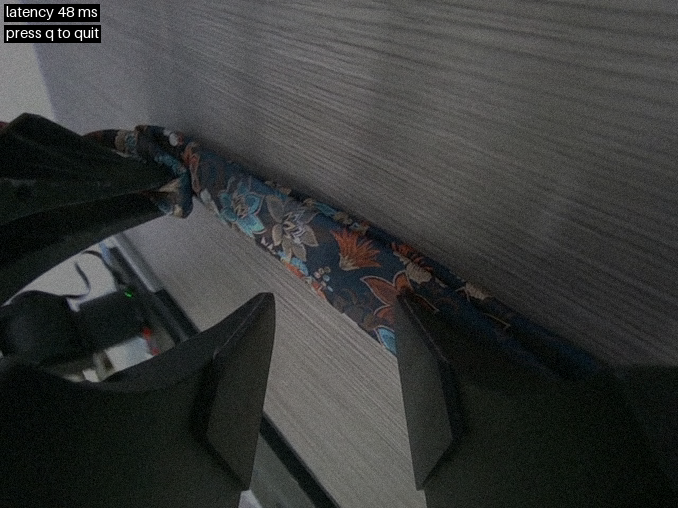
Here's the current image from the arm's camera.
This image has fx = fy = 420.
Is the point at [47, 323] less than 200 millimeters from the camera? No.
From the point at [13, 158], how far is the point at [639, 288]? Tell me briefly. Somewhere around 266 millimeters.
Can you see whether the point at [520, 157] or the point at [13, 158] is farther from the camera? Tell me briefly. The point at [13, 158] is the more distant one.
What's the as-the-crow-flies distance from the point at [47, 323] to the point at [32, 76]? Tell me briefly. 354 millimeters
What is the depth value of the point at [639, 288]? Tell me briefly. 95 millimeters.
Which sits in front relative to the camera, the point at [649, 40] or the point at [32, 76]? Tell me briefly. Looks like the point at [649, 40].
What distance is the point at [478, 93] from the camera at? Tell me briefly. That's 110 millimeters.
